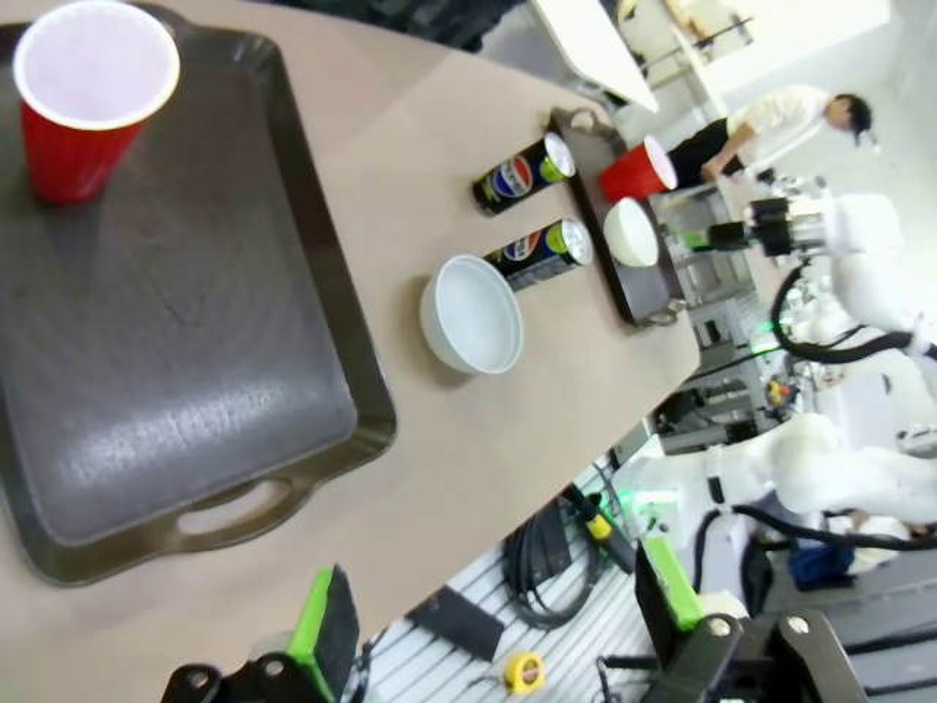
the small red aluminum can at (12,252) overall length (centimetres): no small red aluminum can in this image
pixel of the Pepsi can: (540,249)
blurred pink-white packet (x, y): no blurred pink-white packet visible
